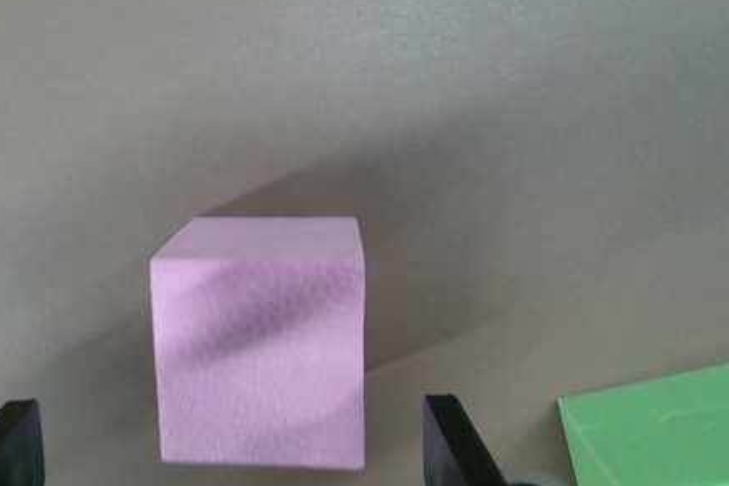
**How far left/right must the TCP travel to sit in line with the pink block near (257, 294) (millimeters)? Answer in JSON. Count right as positive.**
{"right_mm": 6}

**Which way to the green block near (703, 443) from the tool tip, left or right? Answer in JSON.**
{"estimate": "right"}

**In the wrist cam, what up/down offset separates the end effector's pointing axis from the pink block near (257, 294) (millimeters)? Answer in JSON. Positive means up.**
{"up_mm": 25}

**In the wrist camera's image, what's the vertical gap between the green block near (703, 443) and the gripper's pointing direction (millimeters)? Answer in JSON. Use signs: + is up.**
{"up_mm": -26}

